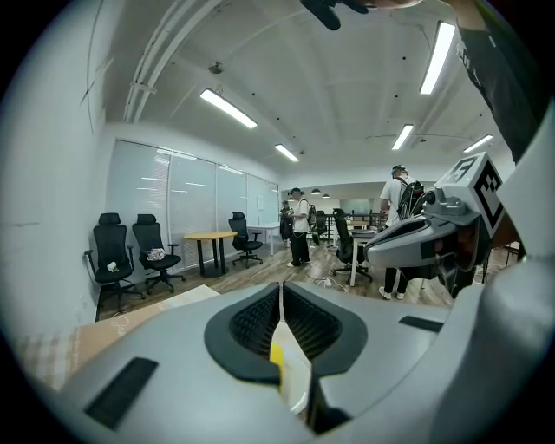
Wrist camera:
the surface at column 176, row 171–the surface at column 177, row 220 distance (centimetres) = 95
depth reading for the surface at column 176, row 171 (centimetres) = 203
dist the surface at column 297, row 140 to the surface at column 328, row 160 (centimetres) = 143
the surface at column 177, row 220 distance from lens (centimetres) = 212
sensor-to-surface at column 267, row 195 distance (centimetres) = 465
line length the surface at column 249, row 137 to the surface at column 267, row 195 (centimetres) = 203
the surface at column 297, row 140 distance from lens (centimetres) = 406
